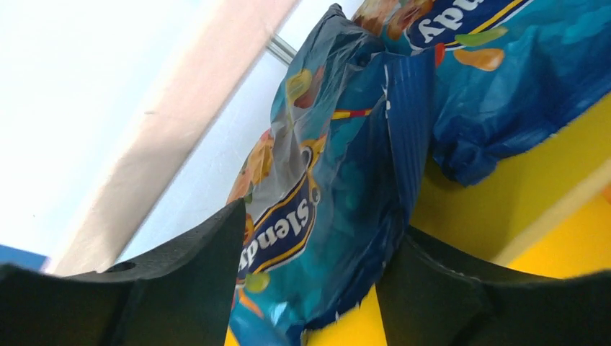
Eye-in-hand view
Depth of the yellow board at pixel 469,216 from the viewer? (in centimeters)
Estimated at 13.2cm.
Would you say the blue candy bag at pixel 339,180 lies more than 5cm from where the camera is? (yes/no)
yes
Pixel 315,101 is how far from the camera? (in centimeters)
Around 15.3cm.
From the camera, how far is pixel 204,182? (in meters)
Its depth is about 0.632m.
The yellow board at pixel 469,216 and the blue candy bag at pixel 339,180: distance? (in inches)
About 2.4in apart.
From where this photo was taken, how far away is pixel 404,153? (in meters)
It's about 0.103m away.
